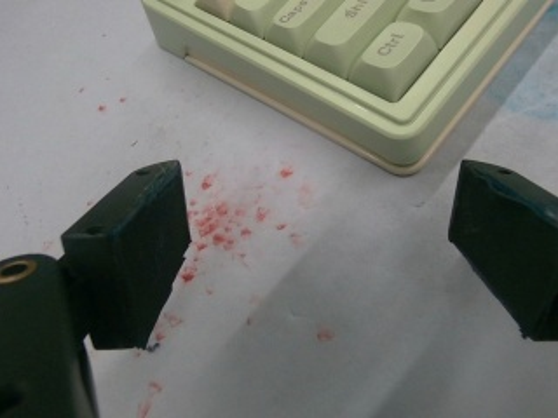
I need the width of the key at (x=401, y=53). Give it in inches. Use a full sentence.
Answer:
The key at (x=401, y=53) is roughly 0.9 inches across.
